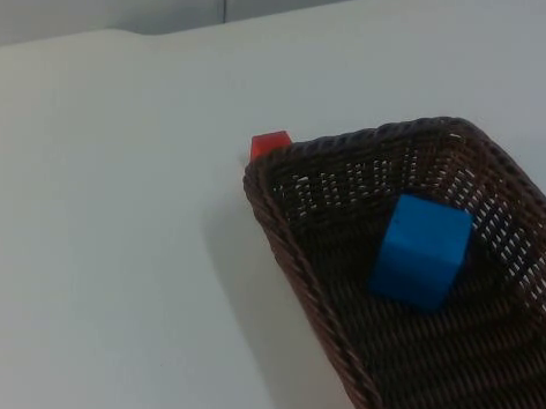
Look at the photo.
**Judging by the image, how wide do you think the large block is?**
roughly 5.1 centimeters

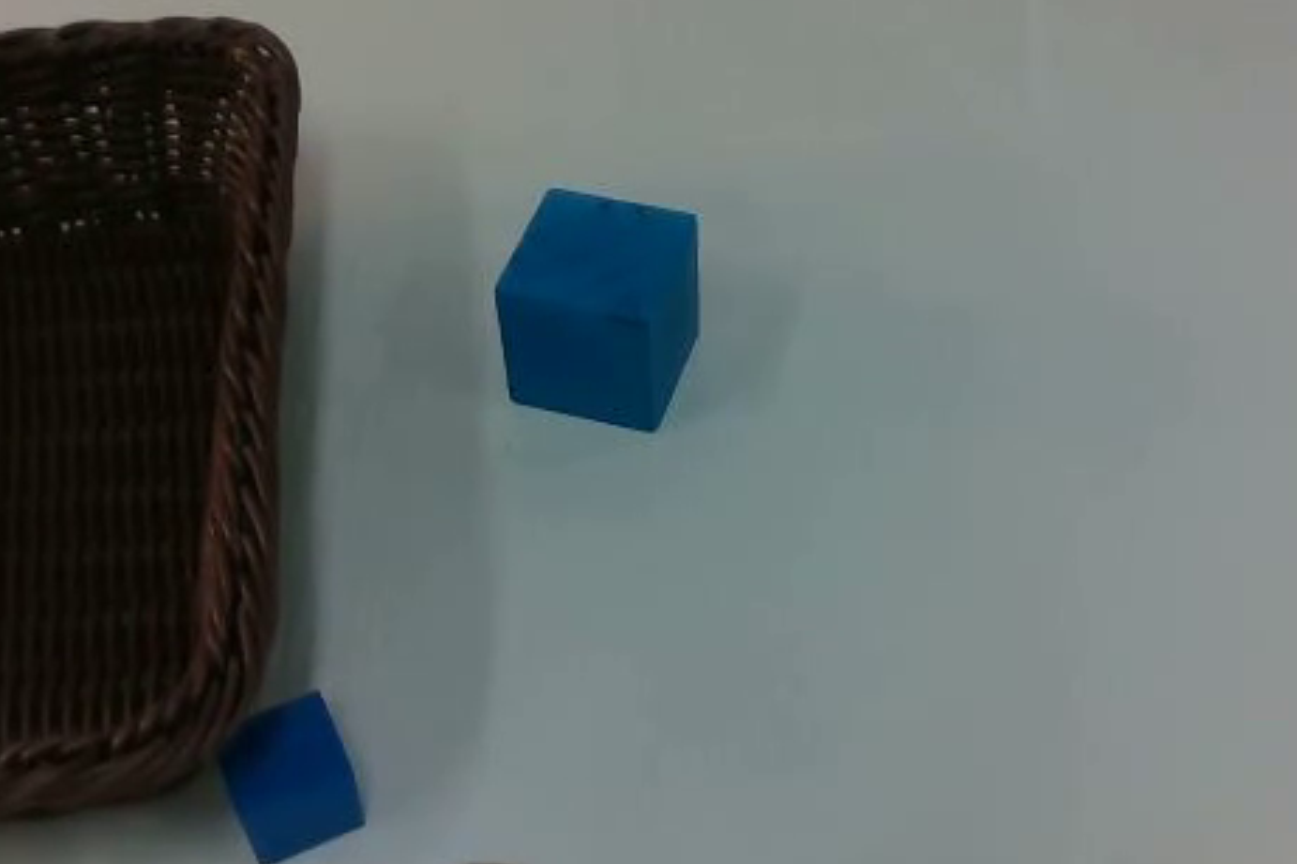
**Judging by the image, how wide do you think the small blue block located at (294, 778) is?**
roughly 3.0 centimeters

